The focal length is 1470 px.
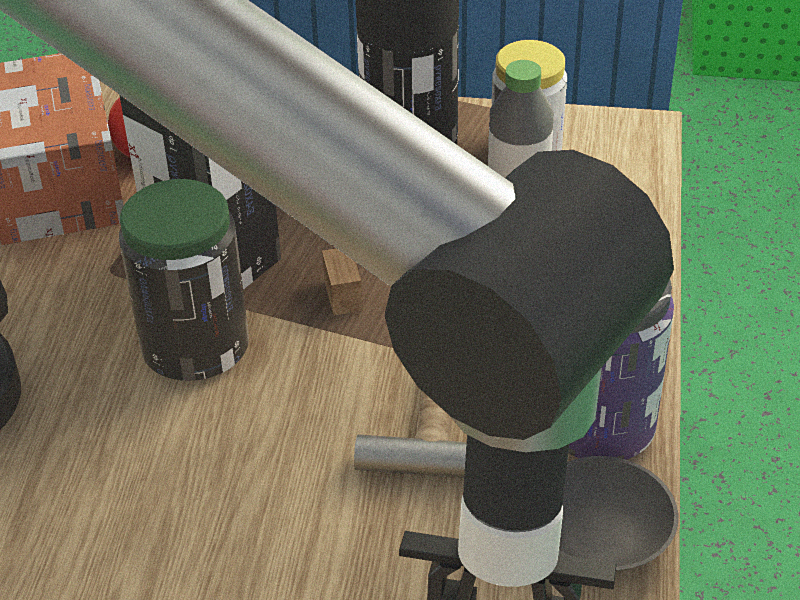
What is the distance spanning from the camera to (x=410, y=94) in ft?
4.154

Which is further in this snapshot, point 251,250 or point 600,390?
point 251,250

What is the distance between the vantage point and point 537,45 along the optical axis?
132.3 cm

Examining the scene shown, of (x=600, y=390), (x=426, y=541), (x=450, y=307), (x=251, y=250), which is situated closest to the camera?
(x=450, y=307)

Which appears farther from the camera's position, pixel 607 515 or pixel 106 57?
pixel 607 515

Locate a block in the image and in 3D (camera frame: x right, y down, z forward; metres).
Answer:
(342, 282), at (-0.047, -0.014, 1.209)

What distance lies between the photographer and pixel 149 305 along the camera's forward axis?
1122mm

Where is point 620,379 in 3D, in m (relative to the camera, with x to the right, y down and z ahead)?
(0.155, 0.056, 1.039)

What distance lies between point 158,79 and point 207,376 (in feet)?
1.581

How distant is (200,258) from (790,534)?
120.2cm

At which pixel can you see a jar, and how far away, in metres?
(184, 279), 1.097 metres

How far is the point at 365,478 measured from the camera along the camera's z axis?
1.102m

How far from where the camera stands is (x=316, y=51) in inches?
28.96

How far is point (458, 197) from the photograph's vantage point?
2.307ft

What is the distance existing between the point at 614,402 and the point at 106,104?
0.656m

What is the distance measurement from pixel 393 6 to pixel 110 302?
344mm

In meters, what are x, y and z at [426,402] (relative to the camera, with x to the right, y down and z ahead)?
(0.020, 0.078, 1.124)

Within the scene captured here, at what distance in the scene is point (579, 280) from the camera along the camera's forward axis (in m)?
0.685

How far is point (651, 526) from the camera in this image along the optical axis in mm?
1054
